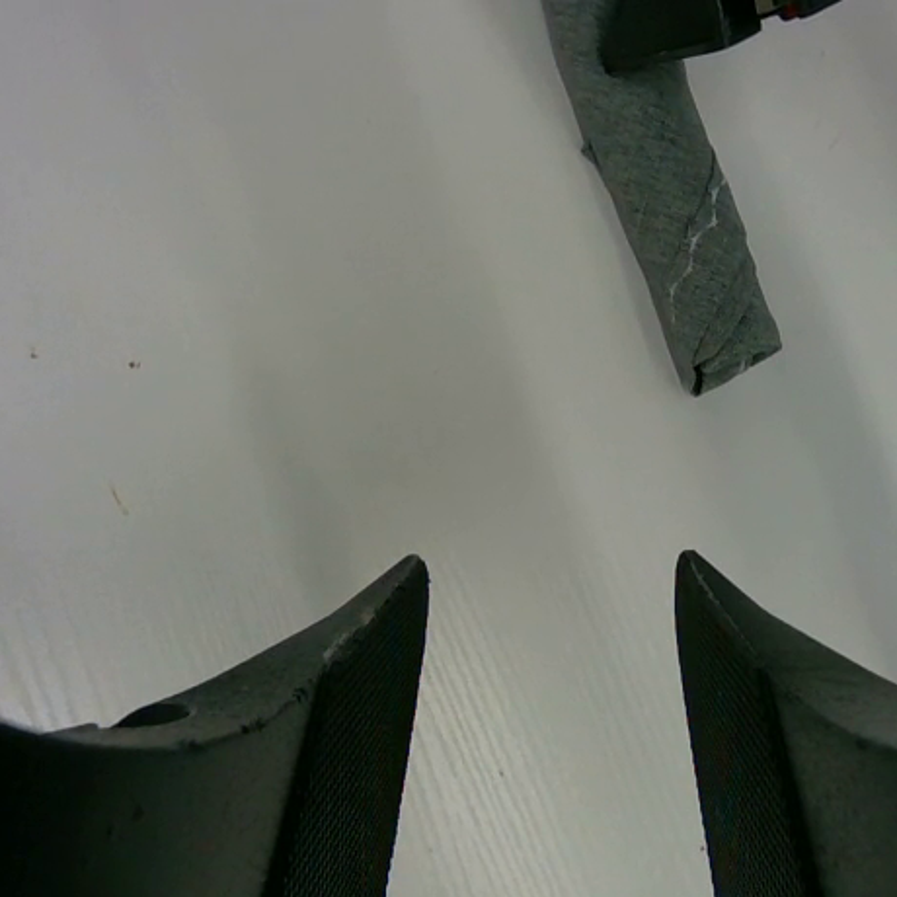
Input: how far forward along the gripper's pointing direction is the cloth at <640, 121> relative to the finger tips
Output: Roughly 24.0 centimeters.
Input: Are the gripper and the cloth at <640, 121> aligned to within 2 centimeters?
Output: No.
